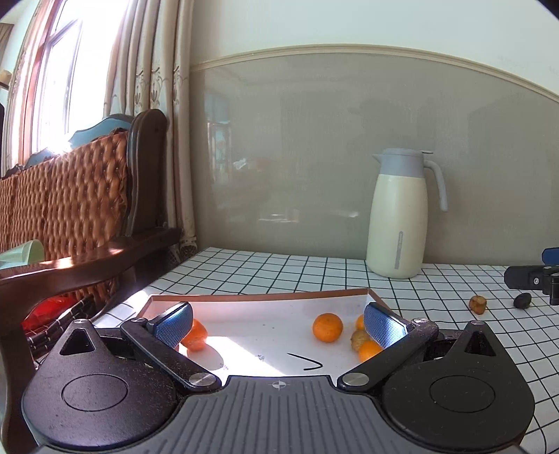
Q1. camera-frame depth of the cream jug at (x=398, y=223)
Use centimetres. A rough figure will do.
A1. 48 centimetres

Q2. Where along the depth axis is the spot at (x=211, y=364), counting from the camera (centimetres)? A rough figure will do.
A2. 28 centimetres

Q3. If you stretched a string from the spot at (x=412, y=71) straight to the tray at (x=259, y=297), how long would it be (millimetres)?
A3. 644 millimetres

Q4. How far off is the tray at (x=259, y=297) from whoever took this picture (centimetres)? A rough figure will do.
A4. 36 centimetres

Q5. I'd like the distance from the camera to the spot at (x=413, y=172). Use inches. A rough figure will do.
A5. 18 inches

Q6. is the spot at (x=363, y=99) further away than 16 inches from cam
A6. Yes

